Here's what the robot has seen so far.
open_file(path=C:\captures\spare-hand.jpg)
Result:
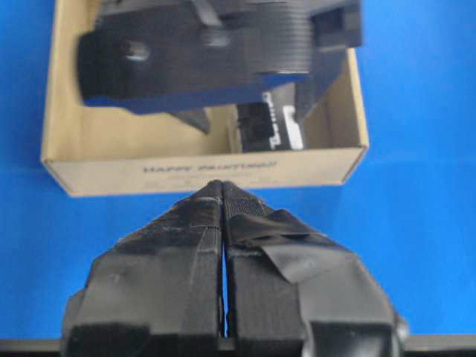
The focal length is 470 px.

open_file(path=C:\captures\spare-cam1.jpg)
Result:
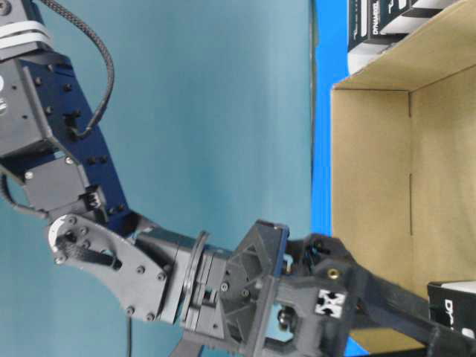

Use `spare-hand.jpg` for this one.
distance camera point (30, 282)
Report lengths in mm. 313
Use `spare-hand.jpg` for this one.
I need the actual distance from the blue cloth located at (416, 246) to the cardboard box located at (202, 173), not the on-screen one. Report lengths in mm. 157
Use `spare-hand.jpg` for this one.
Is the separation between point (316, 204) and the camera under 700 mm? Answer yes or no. yes
